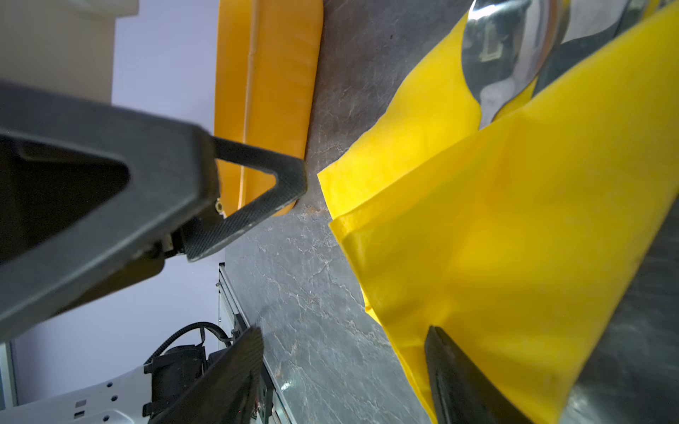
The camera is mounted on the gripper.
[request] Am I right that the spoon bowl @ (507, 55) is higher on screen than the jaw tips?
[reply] yes
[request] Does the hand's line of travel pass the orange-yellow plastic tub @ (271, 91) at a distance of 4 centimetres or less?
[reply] no
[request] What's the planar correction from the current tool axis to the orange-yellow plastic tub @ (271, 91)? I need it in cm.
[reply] left: 5.7 and up: 7.6
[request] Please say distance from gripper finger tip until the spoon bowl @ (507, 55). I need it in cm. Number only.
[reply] 12.4
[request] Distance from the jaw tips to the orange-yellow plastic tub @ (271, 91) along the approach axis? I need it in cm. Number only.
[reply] 15.7
